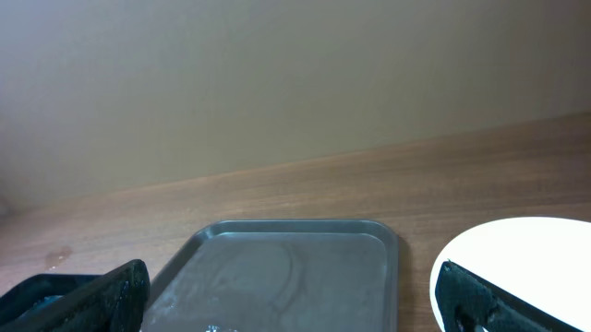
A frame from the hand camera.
Q1. Robot self-check: advance 16 inches in gripper direction; still short of the tray seen at <278, 276>?
A1. No.

Q2. Vertically, in the tool's frame, how far is it from the tool tip's line to the tray seen at <278, 276>?
A2. On the wrist cam picture, the tray seen at <278, 276> is away from where the fingers aim, vertically, by 7.7 inches down.

Q3. The tray seen at <278, 276> sideways from the fingers: how far?
A3. The arm's lateral step to align the jaws with the tray seen at <278, 276> is 0.7 inches to the left.

